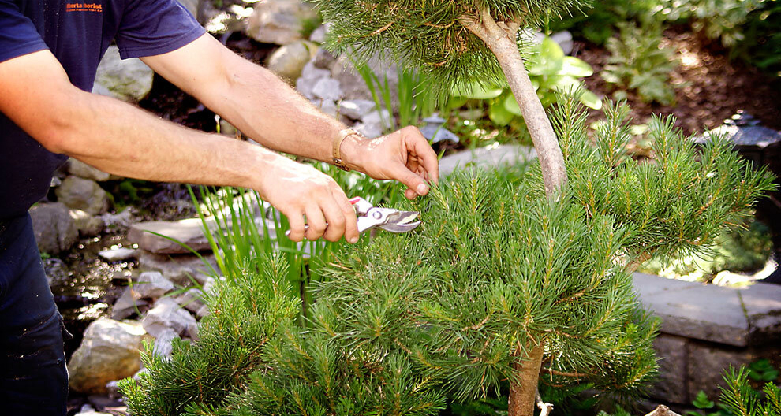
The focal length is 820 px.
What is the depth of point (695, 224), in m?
1.13
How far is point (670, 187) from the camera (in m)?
1.12
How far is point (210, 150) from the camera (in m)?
1.14
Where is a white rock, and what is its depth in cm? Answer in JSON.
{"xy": [106, 355], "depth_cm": 209.0}
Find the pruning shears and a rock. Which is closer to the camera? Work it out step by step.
Pruning shears: at (381, 218), depth ≈ 114.8 cm
Rock: at (487, 157), depth ≈ 244.7 cm
Depths: 114.8 < 244.7
Closer to the camera: pruning shears
